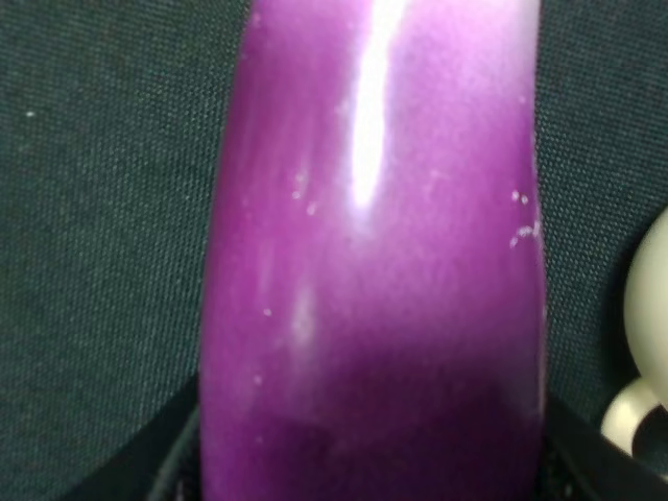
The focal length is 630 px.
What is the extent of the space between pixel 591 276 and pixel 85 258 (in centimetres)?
16.0

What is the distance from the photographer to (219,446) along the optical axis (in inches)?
2.96

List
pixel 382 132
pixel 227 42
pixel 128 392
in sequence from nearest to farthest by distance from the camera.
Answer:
pixel 382 132
pixel 227 42
pixel 128 392

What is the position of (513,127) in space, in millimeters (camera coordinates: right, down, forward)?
(21, -15, 74)

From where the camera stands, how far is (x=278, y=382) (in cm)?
7.0

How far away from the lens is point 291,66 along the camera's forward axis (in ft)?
0.233

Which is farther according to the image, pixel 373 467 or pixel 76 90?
pixel 76 90

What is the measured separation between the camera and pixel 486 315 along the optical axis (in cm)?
7.1

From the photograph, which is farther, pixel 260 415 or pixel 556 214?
pixel 556 214

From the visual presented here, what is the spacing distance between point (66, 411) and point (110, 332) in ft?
0.104

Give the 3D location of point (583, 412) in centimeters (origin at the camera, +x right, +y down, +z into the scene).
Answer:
(8.3, 5.2, 21.0)

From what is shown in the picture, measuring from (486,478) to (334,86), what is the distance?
1.90 inches

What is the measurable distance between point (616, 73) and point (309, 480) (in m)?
0.167

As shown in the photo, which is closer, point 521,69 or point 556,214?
point 521,69

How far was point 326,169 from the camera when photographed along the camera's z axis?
0.068m

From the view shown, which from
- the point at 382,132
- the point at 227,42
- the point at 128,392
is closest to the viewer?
the point at 382,132

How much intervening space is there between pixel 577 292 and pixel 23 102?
0.180 meters

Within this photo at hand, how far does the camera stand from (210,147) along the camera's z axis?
0.631 feet

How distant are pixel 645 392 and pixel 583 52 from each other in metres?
0.105

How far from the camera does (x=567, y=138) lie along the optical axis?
0.630 feet

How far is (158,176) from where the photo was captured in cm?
19.4

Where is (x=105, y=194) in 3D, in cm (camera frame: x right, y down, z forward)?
(-6.9, -1.8, 19.4)

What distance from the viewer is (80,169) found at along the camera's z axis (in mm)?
193
